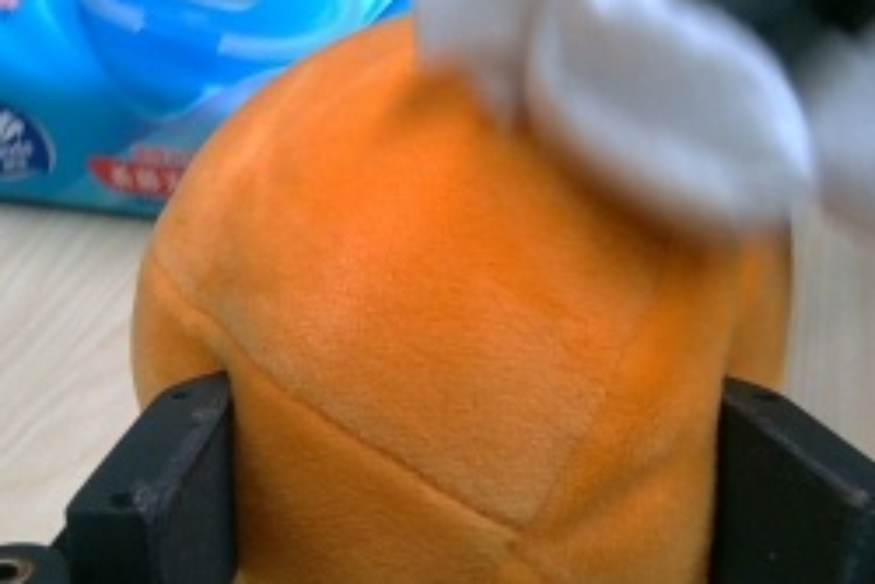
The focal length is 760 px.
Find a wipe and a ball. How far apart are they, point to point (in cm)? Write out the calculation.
Wipe: at (670, 96), depth ≈ 6.5 cm
Ball: at (442, 358), depth ≈ 7.6 cm
Gap in the image plane ≈ 2.9 cm
Depth gap = 7.6 − 6.5 = 1.1 cm
Total distance = √(gap in the image plane² + depth gap²) = √(2.9² + 1.1²) = 3.1 cm
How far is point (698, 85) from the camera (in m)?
0.062
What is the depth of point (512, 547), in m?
0.076
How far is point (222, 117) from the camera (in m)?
0.235
